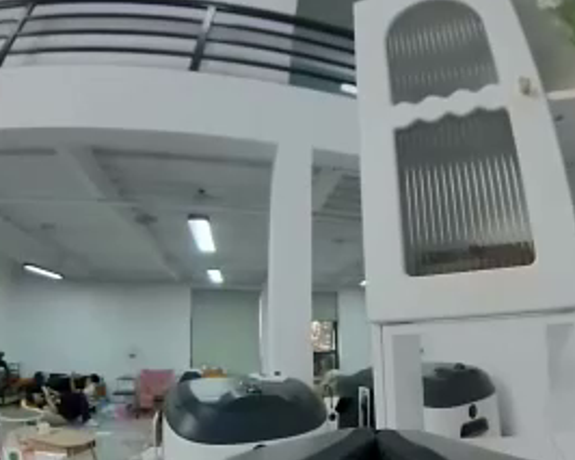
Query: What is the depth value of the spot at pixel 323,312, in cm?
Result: 466.9 cm.
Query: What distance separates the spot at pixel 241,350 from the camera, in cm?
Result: 535.8 cm.
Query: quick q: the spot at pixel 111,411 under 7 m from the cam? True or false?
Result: True.
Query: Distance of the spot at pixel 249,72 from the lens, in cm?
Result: 234.1 cm.
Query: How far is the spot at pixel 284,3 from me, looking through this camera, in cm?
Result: 268.2 cm.
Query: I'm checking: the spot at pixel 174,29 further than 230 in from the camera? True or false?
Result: False.
